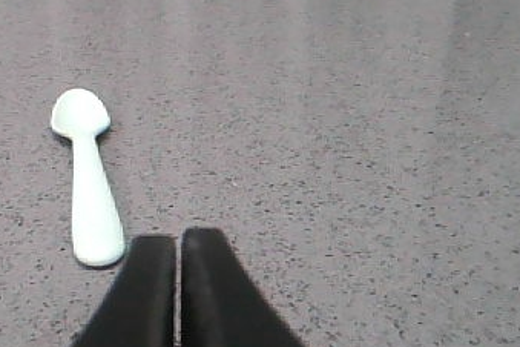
From the lens, the spoon at column 78, row 115 is about 16.7 inches away.
Relative to the end effector, the spoon at column 78, row 115 falls on the left.
